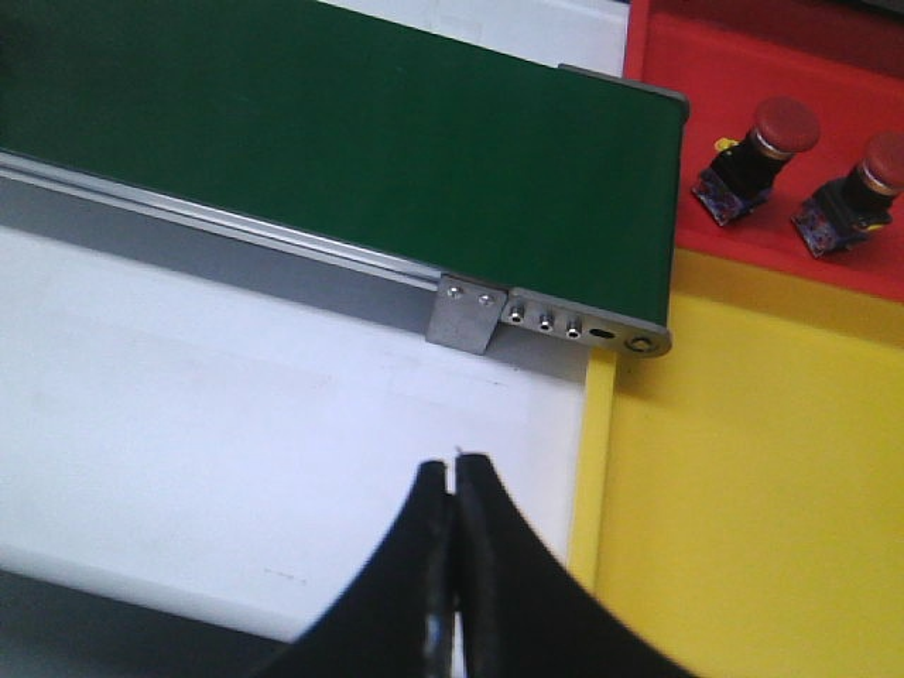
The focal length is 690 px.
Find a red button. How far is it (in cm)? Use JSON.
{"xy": [786, 123], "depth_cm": 38.8}
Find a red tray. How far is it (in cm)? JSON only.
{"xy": [829, 55], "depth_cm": 53.6}
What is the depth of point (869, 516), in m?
0.37
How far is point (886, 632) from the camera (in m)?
0.34
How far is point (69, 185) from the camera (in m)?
0.33
